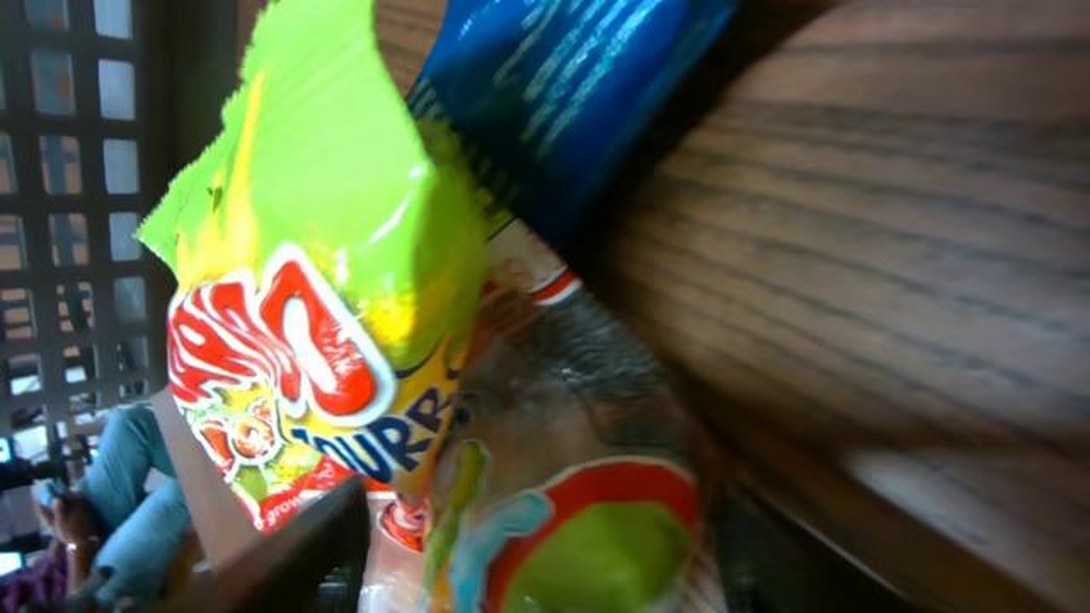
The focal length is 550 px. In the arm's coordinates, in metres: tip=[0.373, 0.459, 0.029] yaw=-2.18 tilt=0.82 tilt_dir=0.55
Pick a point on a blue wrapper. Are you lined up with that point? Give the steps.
Blue wrapper: at (550, 74)
Spot straight below the gripper: (538, 506)
Offset right in the picture ≈ 0.003 m
Offset up in the picture ≈ 0.071 m
Picture right, in the arm's axes = (cos(yaw), sin(yaw)) = (cos(-2.18), sin(-2.18)) = (-0.572, -0.820)
Picture up, in the arm's axes = (-sin(yaw), cos(yaw)) = (0.820, -0.572)
Move = offset right * picture right + offset up * picture up = 0.003 * (-0.572, -0.820) + 0.071 * (0.820, -0.572) = (0.057, -0.043) m
New position = tip + move = (0.373, 0.459) + (0.057, -0.043) = (0.430, 0.416) m
Length of the move = sqrt(0.057^2 + (-0.043)^2) = 0.071 m
Lined up (within 0.02 m)? 0.071 >= 0.02, so no
